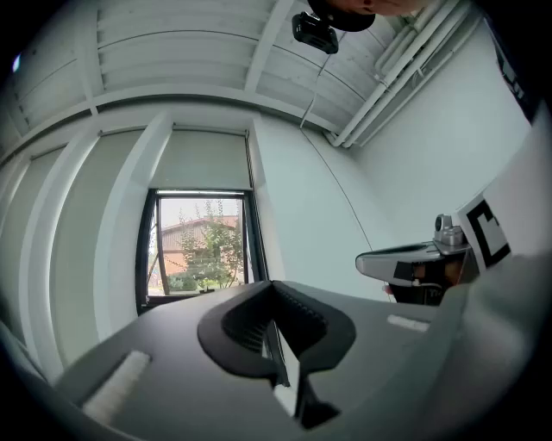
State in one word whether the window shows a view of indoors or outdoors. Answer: Outdoors
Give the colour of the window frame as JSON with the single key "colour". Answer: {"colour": "black"}
Does the surface at (240, 119) or the surface at (187, 251) sit farther from the camera? Answer: surface at (240, 119)
Find the distance between the pale roller covering at (204, 159) and the surface at (265, 118). Give it in centimeters. Just the number. Answer: 78.5
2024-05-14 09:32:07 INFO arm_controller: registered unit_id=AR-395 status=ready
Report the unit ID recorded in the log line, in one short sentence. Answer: The unit ID in the log line is AR-395.
Compare the depth of the surface at (378, 165) and the pale roller covering at (204, 159). Which is farther? Answer: surface at (378, 165)
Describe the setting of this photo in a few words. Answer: Indoor room with white walls
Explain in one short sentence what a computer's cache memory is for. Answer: Cache memory keeps frequently used data close to the processor so it can be accessed quickly.
